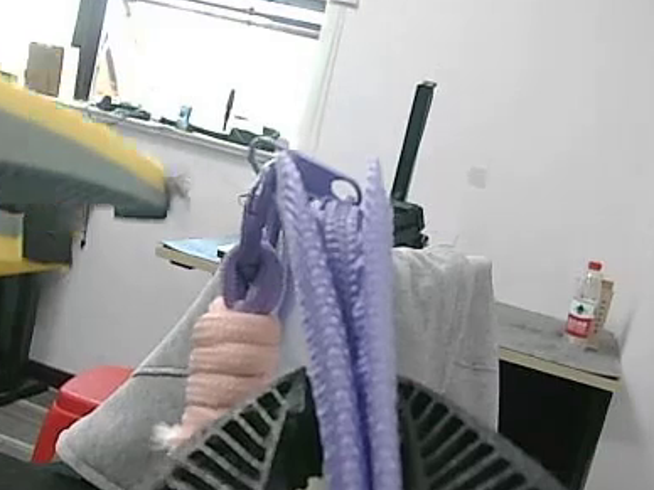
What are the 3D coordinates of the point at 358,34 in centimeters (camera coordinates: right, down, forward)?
(8.5, -57.3, 207.4)

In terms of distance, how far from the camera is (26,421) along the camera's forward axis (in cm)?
237.7

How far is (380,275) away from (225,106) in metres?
2.302

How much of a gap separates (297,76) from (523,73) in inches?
27.69

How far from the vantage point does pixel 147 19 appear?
2473 millimetres

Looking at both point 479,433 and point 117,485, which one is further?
point 117,485

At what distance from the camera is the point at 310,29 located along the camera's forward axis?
2.237 metres

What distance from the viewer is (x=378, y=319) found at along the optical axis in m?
0.123

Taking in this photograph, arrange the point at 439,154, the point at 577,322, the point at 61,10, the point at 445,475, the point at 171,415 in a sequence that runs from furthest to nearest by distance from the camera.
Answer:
the point at 61,10, the point at 439,154, the point at 577,322, the point at 171,415, the point at 445,475

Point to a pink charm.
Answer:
(231, 349)

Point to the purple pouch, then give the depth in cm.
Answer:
(348,292), 13.1 cm

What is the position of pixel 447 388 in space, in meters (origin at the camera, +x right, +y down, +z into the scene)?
(0.124, 0.148, 0.778)

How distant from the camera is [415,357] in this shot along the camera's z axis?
0.711 m

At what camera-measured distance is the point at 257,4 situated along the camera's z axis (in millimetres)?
2283

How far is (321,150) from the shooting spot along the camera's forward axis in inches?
83.23

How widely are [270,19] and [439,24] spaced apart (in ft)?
1.848

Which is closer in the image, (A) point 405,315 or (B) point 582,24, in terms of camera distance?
(A) point 405,315

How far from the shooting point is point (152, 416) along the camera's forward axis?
636mm

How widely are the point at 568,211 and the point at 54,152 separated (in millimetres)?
1775
